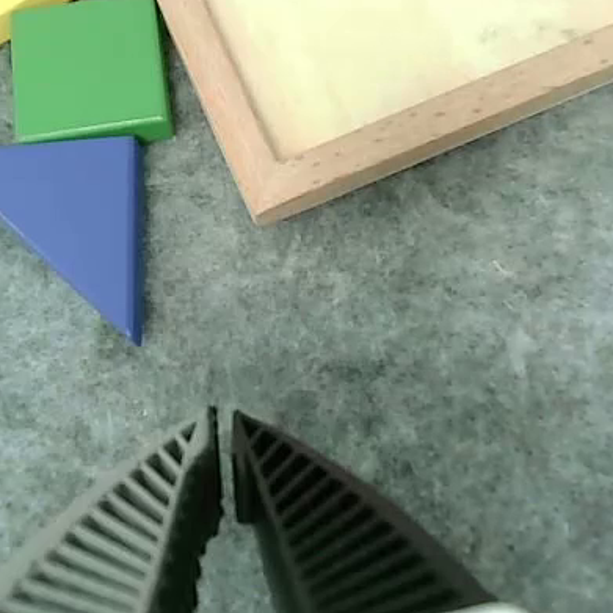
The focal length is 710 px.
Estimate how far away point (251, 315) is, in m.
0.15
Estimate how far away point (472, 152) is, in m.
0.15
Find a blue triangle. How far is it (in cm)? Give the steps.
Position in the image: (69, 196)
Edges: (36, 249), (135, 143)
Apparent size = √((135 - 36)² + (249 - 143)²) = 145 px
True size ≈ 3.0 cm
Distance from the camera = focal length × true size / apparent size = 710 × 3.0 / 145 = 14.7 cm
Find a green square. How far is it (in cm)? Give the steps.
Position in the image: (87, 58)
Edges: (12, 74), (162, 65)
Apparent size = √((162 - 12)² + (74 - 65)²) = 150 px
True size ≈ 3.3 cm
Distance from the camera = focal length × true size / apparent size = 710 × 3.3 / 150 = 15.6 cm
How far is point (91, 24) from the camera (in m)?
0.16
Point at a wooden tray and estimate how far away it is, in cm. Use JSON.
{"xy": [340, 71], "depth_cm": 15.8}
